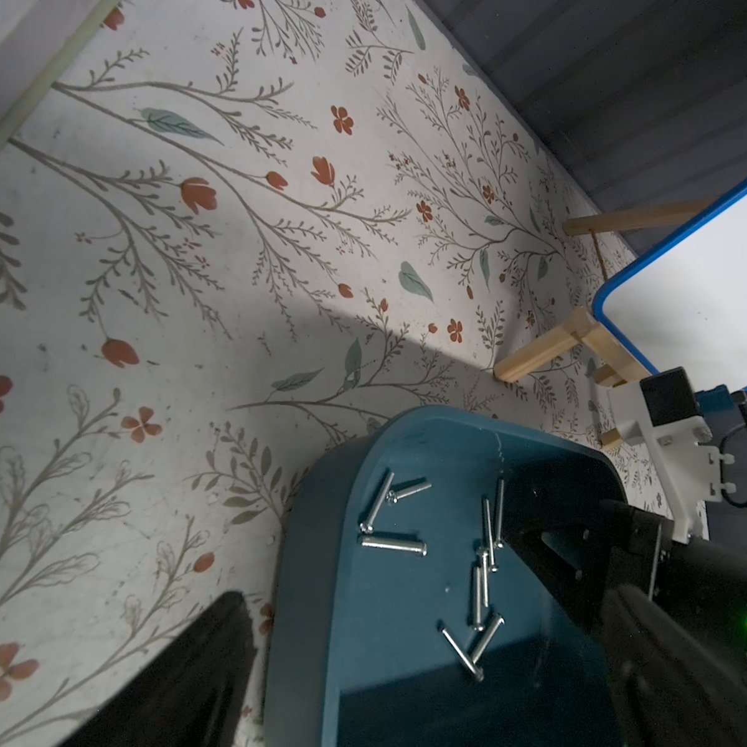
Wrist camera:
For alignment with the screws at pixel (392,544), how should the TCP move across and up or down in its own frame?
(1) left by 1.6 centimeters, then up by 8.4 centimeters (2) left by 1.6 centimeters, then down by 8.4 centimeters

2

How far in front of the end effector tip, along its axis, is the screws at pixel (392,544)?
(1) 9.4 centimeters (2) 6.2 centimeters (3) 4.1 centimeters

1

